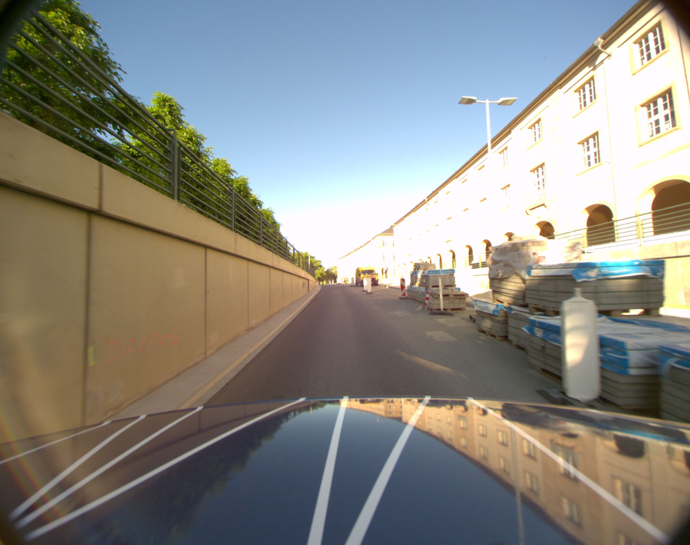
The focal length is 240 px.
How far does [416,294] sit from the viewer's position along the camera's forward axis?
497 inches

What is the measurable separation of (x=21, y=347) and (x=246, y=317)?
441cm

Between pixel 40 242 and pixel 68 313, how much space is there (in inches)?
25.4

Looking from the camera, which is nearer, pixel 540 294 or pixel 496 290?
pixel 540 294

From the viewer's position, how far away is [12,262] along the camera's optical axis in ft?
6.10

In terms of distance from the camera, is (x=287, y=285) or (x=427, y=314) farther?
(x=287, y=285)

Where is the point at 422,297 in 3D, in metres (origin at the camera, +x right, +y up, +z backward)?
(3.52, -1.05, -11.24)

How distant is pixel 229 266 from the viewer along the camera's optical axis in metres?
5.30

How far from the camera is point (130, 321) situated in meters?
2.85

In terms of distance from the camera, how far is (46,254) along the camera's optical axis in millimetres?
2069

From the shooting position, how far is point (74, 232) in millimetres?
2286

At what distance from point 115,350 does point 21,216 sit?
149 cm

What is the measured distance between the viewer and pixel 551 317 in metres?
3.57

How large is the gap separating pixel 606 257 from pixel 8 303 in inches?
622

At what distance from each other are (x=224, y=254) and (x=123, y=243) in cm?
215

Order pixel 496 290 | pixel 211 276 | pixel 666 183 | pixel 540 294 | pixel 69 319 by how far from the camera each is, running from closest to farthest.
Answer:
1. pixel 69 319
2. pixel 540 294
3. pixel 211 276
4. pixel 496 290
5. pixel 666 183

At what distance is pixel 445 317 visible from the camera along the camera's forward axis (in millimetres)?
8163

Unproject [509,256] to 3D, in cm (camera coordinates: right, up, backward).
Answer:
(307, 36, -457)

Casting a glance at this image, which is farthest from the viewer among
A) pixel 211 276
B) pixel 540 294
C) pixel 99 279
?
pixel 211 276

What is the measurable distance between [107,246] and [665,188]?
2431cm

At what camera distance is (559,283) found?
343cm

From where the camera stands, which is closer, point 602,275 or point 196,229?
point 602,275

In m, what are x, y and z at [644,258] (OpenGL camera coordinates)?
(10.86, 0.59, -8.83)
